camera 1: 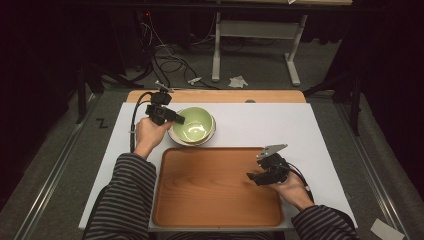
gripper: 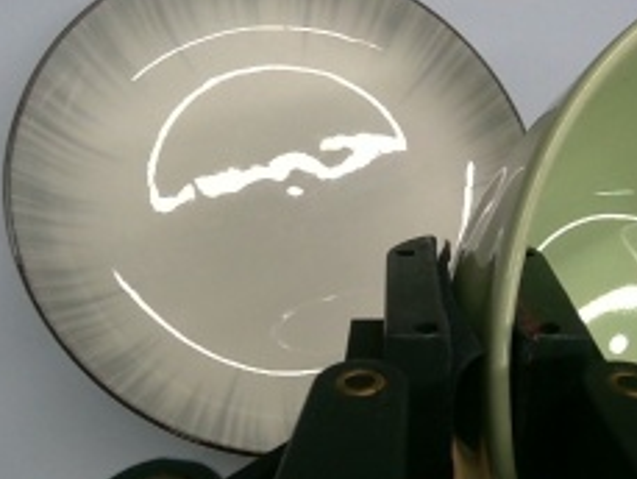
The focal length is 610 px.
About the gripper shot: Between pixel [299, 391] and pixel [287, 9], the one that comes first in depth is pixel [299, 391].
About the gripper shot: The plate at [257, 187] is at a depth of 0.232m.
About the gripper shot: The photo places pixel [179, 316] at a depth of 0.213m.
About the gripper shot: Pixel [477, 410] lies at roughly 0.080m from the camera.
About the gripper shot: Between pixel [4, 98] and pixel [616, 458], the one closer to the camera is pixel [616, 458].
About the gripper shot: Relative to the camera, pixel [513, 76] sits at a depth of 0.280m.
